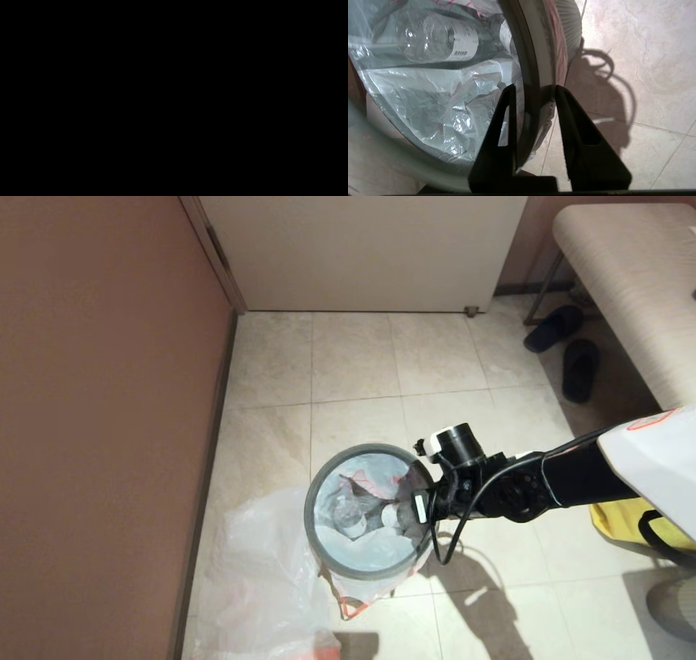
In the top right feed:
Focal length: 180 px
far object pixel [638, 161] vs pixel [687, 51]: Pixel [638, 161].
depth at pixel [628, 140]: 45.1 cm.
camera-to-pixel [664, 29] distance: 33.9 cm.
camera range to pixel [669, 24]: 33.4 cm.
camera-to-pixel [643, 78] distance: 38.4 cm.
range to pixel [602, 83]: 41.0 cm.
